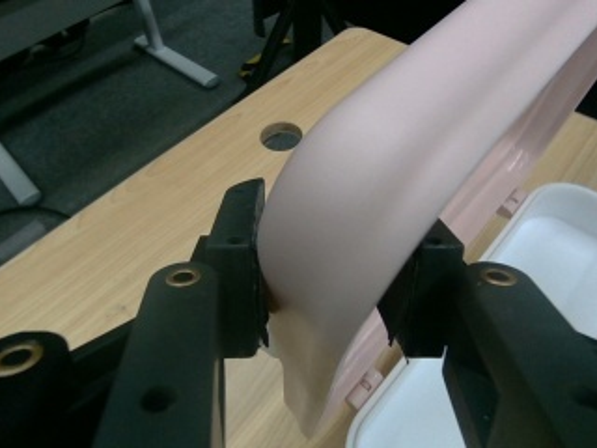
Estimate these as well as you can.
* **range to the spot at 374,58:** 0.555 m
* **the spot at 329,277 depth value:** 0.074 m
* **spatial distance the spot at 329,277 to the spot at 202,379:** 0.030 m
* **more distant: the spot at 124,159 or the spot at 278,363:** The spot at 124,159
* **lens-to-spot at 157,280 distance:** 0.075 m
* **camera range to the spot at 92,364:** 0.067 m
* **depth at the spot at 202,379:** 0.054 m
